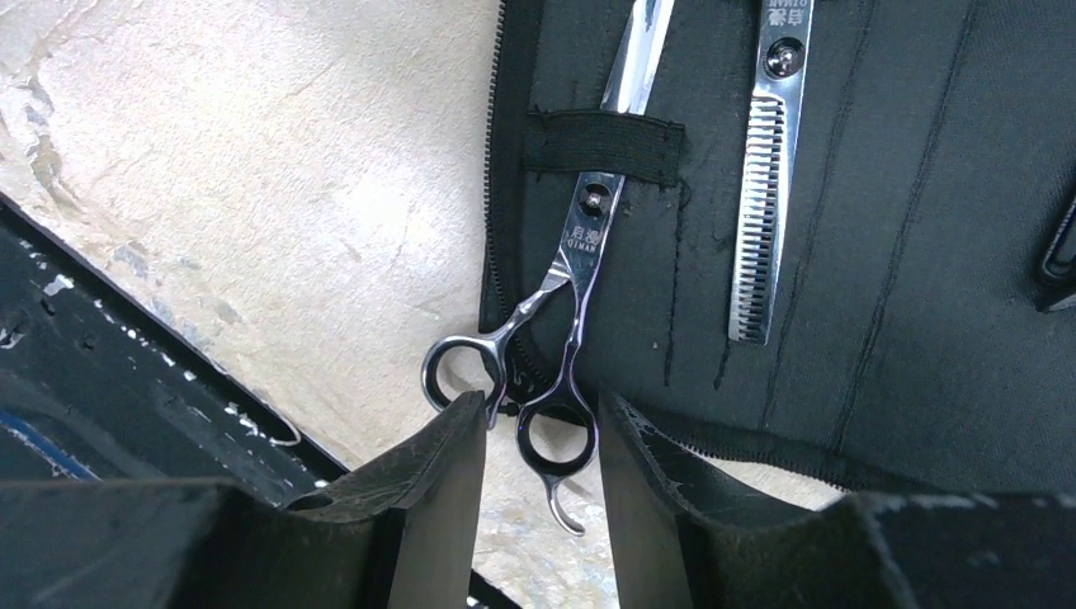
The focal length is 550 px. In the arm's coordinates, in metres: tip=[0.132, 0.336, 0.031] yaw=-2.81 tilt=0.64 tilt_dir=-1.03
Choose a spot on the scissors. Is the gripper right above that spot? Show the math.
Scissors: at (591, 208)
Spot straight below the gripper: (550, 388)
Error right in the image ≈ 0.012 m
Error up in the image ≈ 0.053 m
Image right, in the arm's axes = (cos(yaw), sin(yaw)) = (cos(-2.81), sin(-2.81)) = (-0.946, -0.326)
Image up, in the arm's axes = (-sin(yaw), cos(yaw)) = (0.326, -0.946)
Move = error right × image right + error up × image up = 0.012 × (-0.946, -0.326) + 0.053 × (0.326, -0.946) = (0.006, -0.054) m
New position = tip + move = (0.132, 0.336) + (0.006, -0.054) = (0.138, 0.282) m
Length of the move = √(0.006² + (-0.054)²) = 0.054 m
Lined up (within 0.02 m)? 0.054 ≥ 0.02, so no
